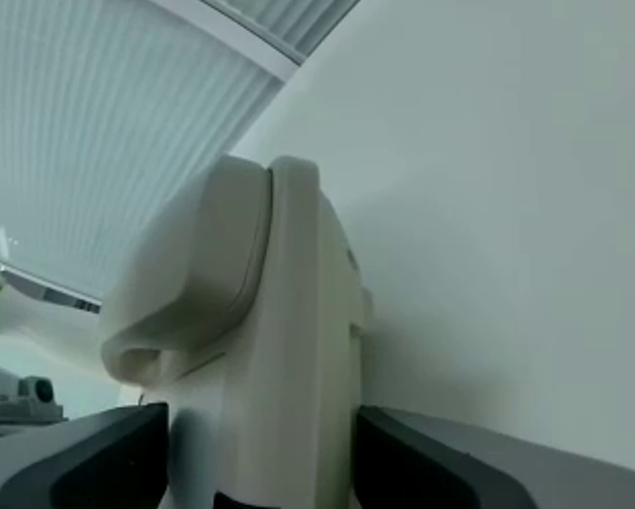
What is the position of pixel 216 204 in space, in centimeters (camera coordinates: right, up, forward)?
(-2.3, 1.2, 6.8)

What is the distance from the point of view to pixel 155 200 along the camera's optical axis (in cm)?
57.0

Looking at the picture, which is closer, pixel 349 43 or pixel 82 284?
pixel 349 43

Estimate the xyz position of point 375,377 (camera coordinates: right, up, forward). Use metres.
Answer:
(0.027, -0.055, 0.135)

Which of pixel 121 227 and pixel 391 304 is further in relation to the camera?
pixel 121 227

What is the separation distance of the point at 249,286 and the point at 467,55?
18.5 centimetres

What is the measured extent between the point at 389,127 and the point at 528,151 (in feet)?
0.305

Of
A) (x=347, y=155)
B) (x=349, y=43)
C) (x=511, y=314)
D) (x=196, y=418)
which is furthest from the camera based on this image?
(x=349, y=43)

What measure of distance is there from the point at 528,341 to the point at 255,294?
93mm

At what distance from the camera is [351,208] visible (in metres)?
0.192

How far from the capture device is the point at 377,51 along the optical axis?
0.228 m

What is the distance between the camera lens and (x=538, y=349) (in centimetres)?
9.2

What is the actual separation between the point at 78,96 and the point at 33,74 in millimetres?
88

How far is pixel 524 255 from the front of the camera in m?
0.107

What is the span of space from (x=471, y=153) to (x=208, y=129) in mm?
433

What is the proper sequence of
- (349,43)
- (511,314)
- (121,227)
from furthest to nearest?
(121,227), (349,43), (511,314)

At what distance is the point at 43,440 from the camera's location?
0.151 feet

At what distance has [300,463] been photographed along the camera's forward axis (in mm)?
57

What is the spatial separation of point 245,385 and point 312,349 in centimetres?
1.6

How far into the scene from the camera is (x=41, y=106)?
1.196ft

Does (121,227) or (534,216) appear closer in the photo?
(534,216)

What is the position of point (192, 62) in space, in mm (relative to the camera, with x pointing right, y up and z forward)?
(-168, 275, 366)

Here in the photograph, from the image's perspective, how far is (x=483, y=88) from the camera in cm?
14.4
